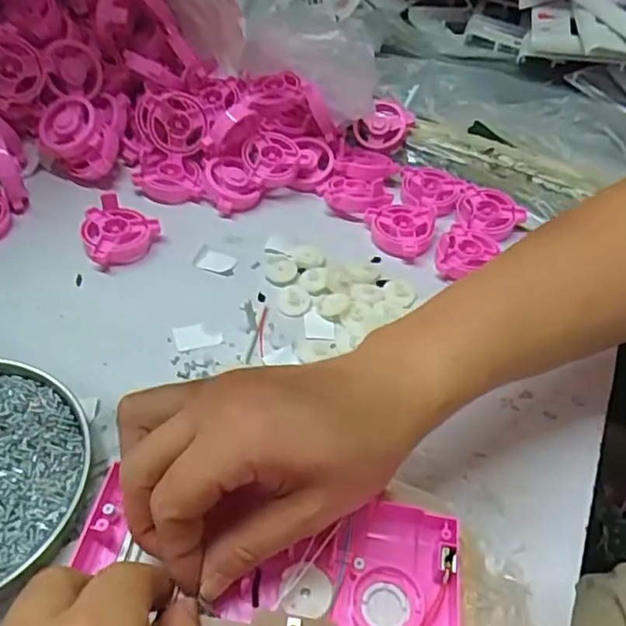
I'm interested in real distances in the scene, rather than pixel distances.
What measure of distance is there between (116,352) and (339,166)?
0.801 ft

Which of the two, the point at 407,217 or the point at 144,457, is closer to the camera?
the point at 144,457

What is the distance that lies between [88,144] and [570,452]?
40.6 centimetres

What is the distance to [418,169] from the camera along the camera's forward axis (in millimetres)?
526

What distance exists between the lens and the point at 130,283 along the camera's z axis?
16.72 inches

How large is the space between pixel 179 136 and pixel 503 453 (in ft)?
1.131

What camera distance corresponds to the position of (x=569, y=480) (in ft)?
1.140

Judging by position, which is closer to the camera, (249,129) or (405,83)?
(249,129)

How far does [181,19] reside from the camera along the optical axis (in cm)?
56.9

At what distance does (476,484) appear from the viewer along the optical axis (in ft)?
1.119

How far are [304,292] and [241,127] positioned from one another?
15.6 cm

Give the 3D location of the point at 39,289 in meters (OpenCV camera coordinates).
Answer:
(-0.184, -0.016, 0.409)

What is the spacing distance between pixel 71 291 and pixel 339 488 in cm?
26.1

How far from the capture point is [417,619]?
0.842 feet

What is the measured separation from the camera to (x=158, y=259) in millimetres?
442

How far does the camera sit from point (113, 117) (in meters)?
0.497

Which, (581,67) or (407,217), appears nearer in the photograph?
(407,217)

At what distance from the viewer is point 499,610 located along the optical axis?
260 millimetres

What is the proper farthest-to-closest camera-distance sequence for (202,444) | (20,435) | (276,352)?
(276,352)
(20,435)
(202,444)

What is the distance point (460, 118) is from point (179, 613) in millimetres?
482

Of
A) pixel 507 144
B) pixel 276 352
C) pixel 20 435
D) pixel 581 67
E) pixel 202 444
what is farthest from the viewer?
pixel 581 67

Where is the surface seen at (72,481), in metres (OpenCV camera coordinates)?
(-0.122, 0.086, 0.308)

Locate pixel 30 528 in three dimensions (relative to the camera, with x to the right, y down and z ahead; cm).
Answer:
(-13.7, 10.4, 29.5)
